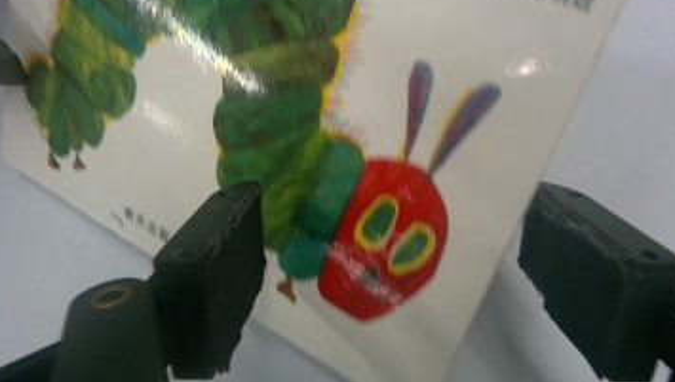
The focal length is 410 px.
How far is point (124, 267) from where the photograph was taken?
0.147 m

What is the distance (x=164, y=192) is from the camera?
0.370 feet

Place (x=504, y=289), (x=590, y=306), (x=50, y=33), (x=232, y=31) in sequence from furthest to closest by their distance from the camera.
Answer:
(x=50, y=33) > (x=504, y=289) > (x=232, y=31) > (x=590, y=306)

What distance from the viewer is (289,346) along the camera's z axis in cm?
12.5

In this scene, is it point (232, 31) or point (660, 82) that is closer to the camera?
point (232, 31)

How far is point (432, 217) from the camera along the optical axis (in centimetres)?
9.4

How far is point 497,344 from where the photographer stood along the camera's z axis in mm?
114

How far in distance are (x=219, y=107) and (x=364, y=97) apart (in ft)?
0.119

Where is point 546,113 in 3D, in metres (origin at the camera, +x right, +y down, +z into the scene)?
(0.042, -0.016, 0.080)

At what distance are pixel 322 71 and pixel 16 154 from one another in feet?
0.472

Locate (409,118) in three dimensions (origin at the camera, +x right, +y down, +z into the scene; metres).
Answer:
(0.014, -0.014, 0.081)

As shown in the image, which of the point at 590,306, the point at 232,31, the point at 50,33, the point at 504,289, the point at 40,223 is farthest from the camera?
the point at 40,223

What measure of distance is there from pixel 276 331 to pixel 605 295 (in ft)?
0.280

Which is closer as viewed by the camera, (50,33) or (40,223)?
(50,33)

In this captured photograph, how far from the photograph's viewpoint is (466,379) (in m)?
0.112

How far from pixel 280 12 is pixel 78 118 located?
9.1 centimetres

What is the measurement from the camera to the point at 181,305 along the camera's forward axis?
0.219 ft

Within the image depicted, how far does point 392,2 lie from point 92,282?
0.439 feet

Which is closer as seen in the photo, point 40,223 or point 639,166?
point 639,166

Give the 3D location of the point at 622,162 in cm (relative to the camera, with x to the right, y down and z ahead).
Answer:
(9.0, -0.9, 12.6)

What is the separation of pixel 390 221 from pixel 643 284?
5.1 cm

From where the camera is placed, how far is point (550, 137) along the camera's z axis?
0.080m

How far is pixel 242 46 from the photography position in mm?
94
